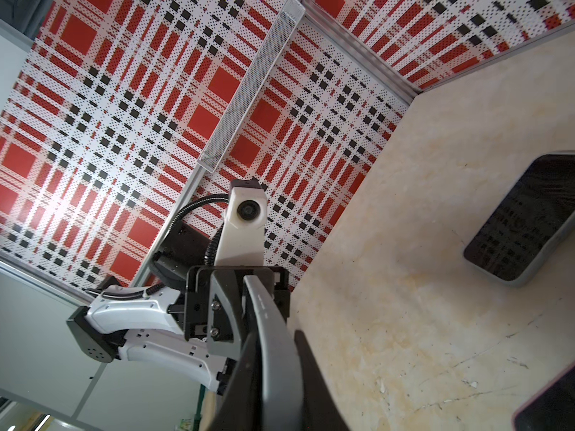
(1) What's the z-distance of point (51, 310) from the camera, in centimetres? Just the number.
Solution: 72.7
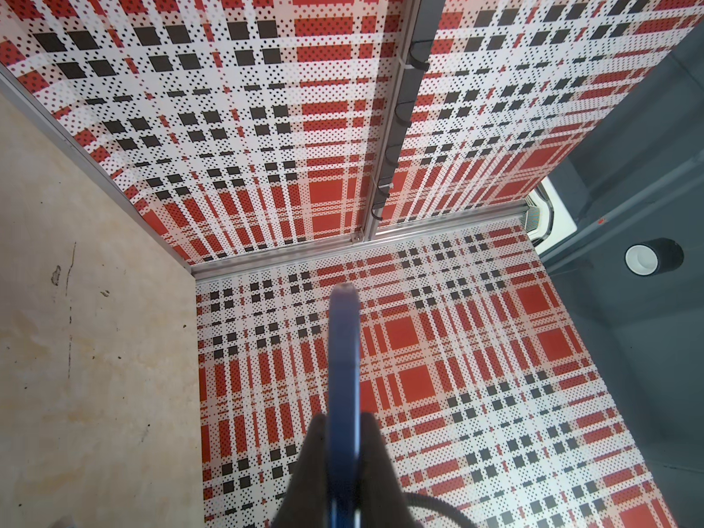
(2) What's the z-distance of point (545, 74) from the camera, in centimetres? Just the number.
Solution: 49.1
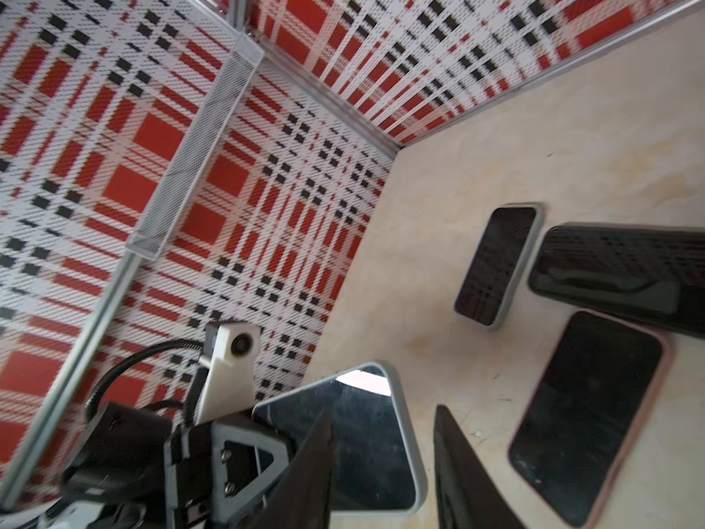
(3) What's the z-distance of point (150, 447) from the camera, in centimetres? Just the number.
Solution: 28.6
